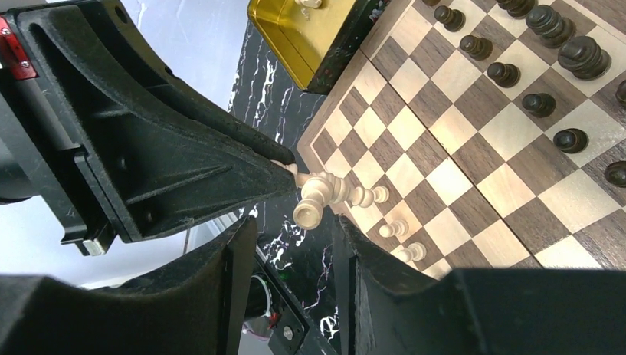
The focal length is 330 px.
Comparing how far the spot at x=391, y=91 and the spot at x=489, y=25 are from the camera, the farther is the spot at x=391, y=91.
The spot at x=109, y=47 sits 0.15 metres from the camera.
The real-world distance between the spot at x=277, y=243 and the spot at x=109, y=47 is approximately 0.39 metres.
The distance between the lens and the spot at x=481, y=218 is 0.25 metres.
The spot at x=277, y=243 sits 0.50 metres from the camera.
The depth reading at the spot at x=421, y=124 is 0.29 metres.
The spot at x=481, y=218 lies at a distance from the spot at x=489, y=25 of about 0.14 metres.
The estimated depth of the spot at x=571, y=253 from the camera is 0.21 metres.
